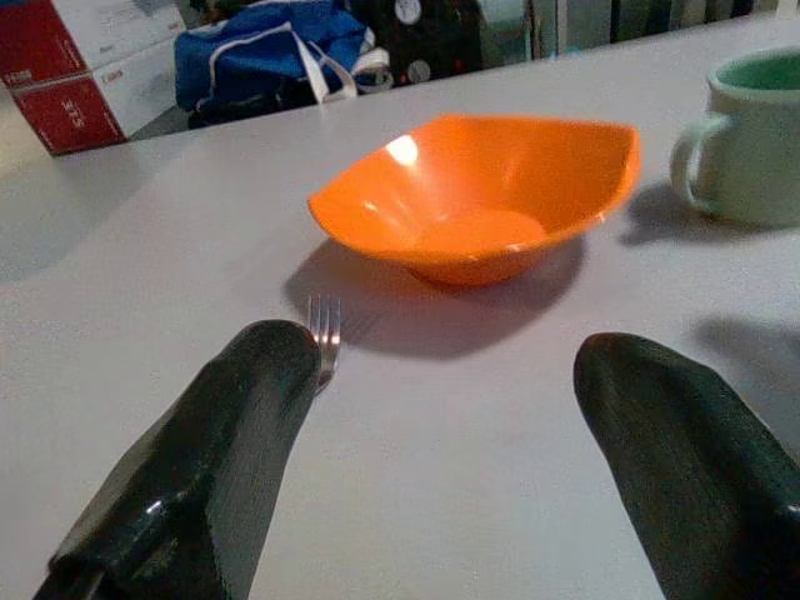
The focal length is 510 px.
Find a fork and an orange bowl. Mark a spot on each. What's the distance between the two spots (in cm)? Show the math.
Fork: at (325, 328), depth ~ 29.7 cm
Orange bowl: at (483, 193), depth ~ 38.0 cm
Gap in the image plane ~ 14.2 cm
Depth gap = 38.0 - 29.7 = 8.3 cm
Distance = sqrt(gap in the image plane**2 + depth gap**2) = sqrt(14.2**2 + 8.3**2) = 16.4 cm
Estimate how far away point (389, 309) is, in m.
0.318
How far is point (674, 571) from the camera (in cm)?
7.2
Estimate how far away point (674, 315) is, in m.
0.271
